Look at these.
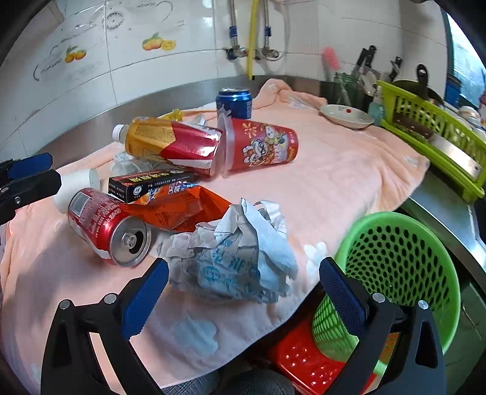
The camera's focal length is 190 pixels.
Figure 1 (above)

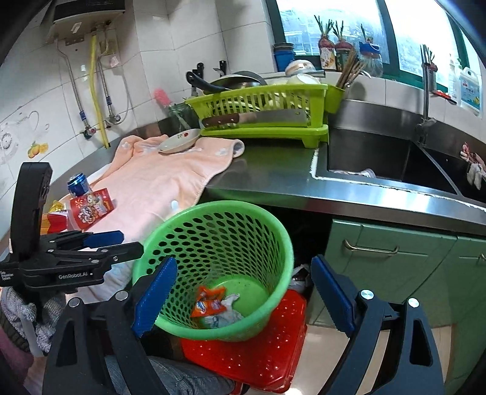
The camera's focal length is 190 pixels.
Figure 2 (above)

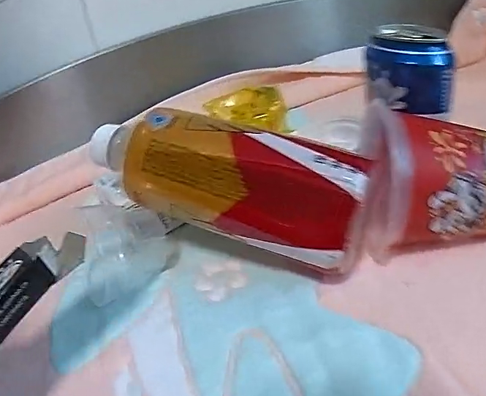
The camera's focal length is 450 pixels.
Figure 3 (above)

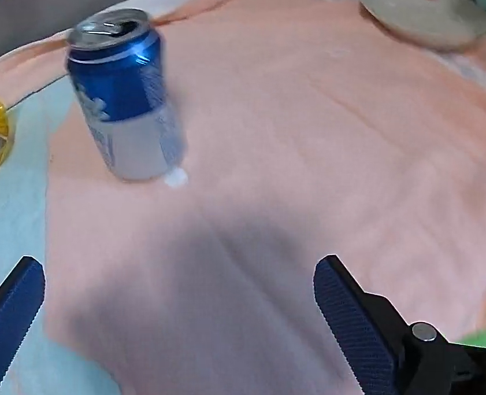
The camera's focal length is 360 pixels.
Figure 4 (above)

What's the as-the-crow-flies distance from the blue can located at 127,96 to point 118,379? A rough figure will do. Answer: 6 inches
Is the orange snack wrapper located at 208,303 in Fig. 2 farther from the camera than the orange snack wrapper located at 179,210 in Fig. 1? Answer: yes
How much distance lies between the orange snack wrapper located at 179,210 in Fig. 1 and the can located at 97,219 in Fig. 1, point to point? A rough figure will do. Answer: 3 inches
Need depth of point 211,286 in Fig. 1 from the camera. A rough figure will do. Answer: 4 inches
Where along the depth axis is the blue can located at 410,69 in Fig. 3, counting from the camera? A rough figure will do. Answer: 11 inches
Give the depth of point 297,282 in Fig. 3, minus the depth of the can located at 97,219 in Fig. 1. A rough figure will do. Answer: 5 inches
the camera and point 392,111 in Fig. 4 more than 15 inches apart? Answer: no
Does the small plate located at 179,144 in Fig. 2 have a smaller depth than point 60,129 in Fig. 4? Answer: no
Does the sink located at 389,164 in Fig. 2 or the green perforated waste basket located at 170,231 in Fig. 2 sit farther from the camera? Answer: the sink
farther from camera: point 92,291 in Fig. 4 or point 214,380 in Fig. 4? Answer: point 92,291 in Fig. 4
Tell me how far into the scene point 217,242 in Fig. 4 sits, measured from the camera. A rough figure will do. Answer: 9 inches
